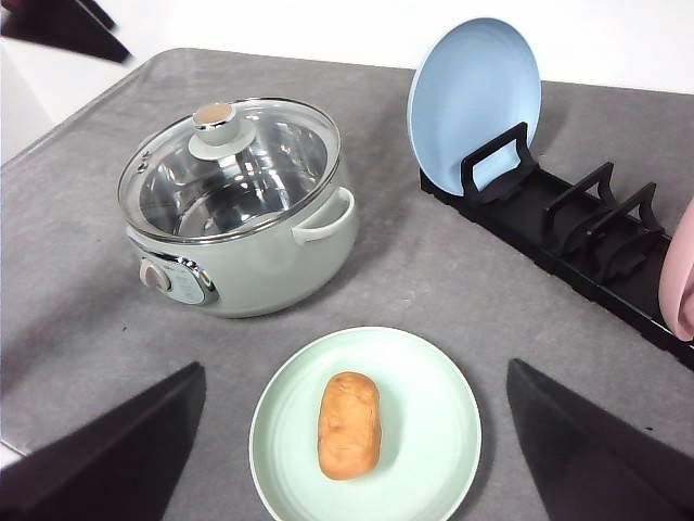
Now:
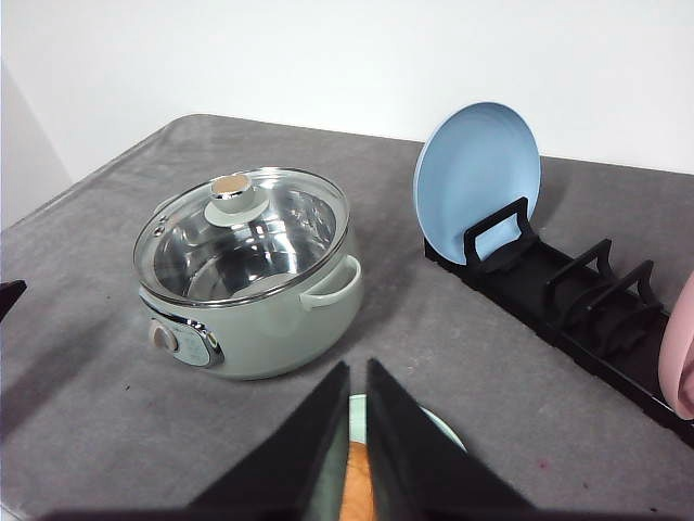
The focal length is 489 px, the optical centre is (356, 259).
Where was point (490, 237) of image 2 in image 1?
[488, 165]
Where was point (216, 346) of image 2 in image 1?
[210, 284]
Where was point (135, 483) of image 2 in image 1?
hidden
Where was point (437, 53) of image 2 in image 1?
out of view
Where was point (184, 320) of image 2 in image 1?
[175, 258]
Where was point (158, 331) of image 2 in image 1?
[150, 270]
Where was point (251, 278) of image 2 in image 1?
[243, 217]
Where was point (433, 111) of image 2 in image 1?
[427, 34]
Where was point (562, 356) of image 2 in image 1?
[560, 284]
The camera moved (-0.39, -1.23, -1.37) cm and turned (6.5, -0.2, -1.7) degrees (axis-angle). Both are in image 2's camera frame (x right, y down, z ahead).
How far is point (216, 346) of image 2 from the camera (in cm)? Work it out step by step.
Match in image 1: (210, 284)
Lens distortion: small
With the camera's turn undone = (210, 284) rotated by (-6.5, 0.2, 1.7) degrees = (209, 336)
Disparity in y = 336 - 346 = -10 px
Pixels from centre = 336 - 259 = 77 px
Depth = (focal length * move down - pixels from centre * move ahead) / disparity = (489 * (-1.23) - 77 * (-1.37)) / (-10) = (-601.47 - (-105.49)) / (-10) = -495.98 / (-10) = 49.6 cm
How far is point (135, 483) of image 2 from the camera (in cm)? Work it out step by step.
Match in image 1: hidden, so can't triangulate
Estimated depth: about 48.2 cm
